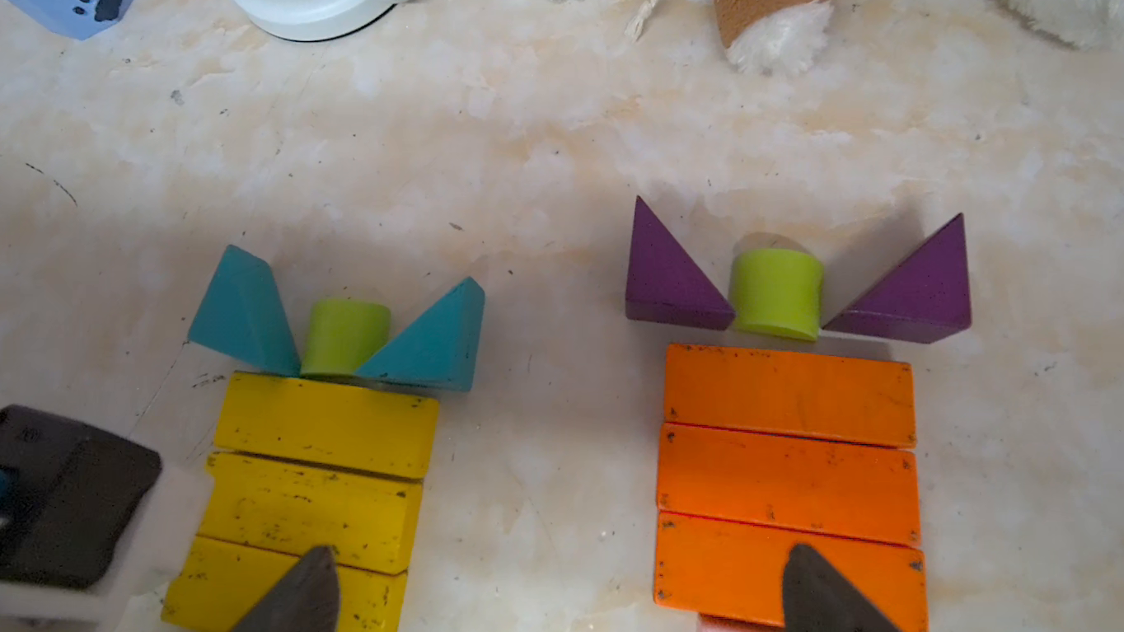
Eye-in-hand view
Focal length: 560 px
What is the real-world size of the yellow block located at x=346, y=427 at its longest? Tell me briefly.
Answer:
Maybe 0.093 m.
